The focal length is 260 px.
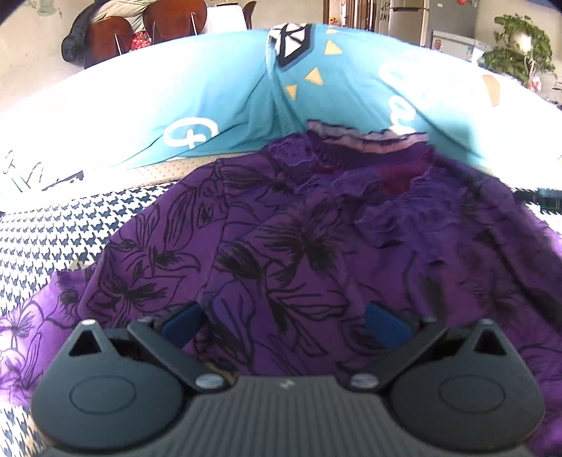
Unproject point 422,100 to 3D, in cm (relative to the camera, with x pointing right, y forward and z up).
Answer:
(18.5, 28.3, 19.4)

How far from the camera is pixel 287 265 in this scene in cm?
19.7

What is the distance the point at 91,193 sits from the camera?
0.954 ft

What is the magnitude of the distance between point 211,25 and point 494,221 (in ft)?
5.81

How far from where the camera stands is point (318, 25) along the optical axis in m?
0.26

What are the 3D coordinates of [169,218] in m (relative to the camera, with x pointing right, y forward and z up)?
(-0.104, 0.217, 0.022)

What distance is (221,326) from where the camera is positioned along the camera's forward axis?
13.6 cm

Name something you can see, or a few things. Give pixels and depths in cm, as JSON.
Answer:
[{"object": "quilt", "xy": [228, 91], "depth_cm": 27.4}]

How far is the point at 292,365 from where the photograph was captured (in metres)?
0.14

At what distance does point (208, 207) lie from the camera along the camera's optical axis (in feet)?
0.75

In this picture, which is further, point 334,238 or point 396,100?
point 396,100

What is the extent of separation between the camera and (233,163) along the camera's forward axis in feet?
0.82

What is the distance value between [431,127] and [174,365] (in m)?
0.39

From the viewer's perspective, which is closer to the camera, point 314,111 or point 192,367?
point 192,367

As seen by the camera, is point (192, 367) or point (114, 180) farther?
point (114, 180)

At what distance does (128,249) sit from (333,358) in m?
0.18

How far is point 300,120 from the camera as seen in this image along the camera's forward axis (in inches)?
11.58

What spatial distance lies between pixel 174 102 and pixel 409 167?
30.0 cm
